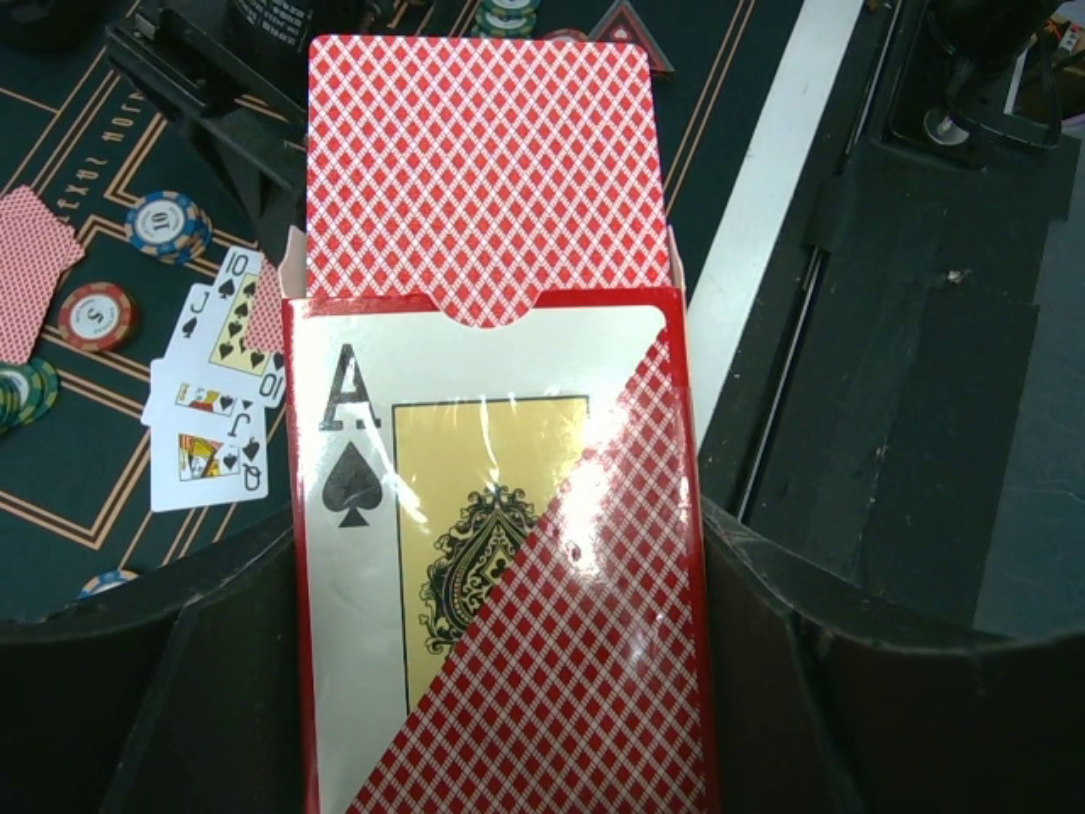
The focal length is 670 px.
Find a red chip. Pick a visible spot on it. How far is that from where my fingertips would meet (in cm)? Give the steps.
Where the fingertips would meet: at (516, 491), depth ~ 14.9 cm
Red chip: at (95, 312), depth ~ 37.0 cm
Ahead = object depth - fingertip depth = 37.0 - 14.9 = 22.1 cm
Right of the fingertips ~ -24.3 cm
Down from the fingertips ~ -7.4 cm
Straight-line distance = sqrt(ahead**2 + right**2 + down**2) = sqrt(22.1**2 + (-24.3)**2 + (-7.4)**2) = 33.7 cm
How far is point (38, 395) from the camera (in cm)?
36.5
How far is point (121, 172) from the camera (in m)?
0.405
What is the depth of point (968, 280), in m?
0.410
